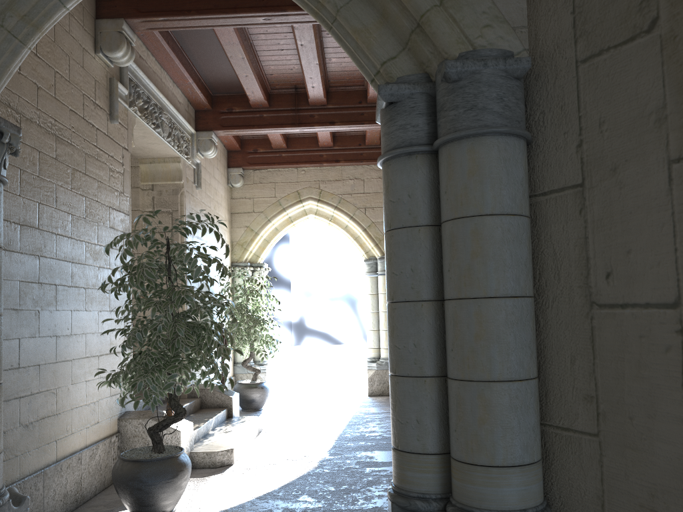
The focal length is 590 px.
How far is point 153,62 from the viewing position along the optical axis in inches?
190

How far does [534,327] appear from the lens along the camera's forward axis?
1.70m

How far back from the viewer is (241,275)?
22.7ft

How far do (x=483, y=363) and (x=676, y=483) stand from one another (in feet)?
1.74

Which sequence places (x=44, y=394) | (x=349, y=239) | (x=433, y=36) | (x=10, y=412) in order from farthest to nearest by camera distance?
(x=349, y=239), (x=44, y=394), (x=10, y=412), (x=433, y=36)

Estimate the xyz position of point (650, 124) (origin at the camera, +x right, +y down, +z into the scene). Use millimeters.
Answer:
(753, -388, 1440)

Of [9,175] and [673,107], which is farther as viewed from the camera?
[9,175]

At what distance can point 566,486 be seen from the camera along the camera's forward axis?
1675mm

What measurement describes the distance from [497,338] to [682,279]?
0.48 m

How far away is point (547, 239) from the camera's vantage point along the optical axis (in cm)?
173

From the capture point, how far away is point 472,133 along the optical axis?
1.66m

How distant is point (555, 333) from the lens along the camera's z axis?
5.60 ft

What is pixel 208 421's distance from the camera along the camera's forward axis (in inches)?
187

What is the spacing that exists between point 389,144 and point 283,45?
141 inches

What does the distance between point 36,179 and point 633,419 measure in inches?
113

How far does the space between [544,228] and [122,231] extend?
3134mm

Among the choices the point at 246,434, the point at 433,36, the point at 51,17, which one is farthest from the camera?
the point at 246,434

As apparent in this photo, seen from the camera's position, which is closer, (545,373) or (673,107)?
(673,107)

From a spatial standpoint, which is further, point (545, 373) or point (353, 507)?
point (353, 507)

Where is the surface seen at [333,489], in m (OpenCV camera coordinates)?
(-0.05, 1.21, 3.48)

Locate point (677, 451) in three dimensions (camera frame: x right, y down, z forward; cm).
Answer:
(78, 39, 138)

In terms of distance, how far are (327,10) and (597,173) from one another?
1.01 m

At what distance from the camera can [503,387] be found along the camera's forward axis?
163 centimetres
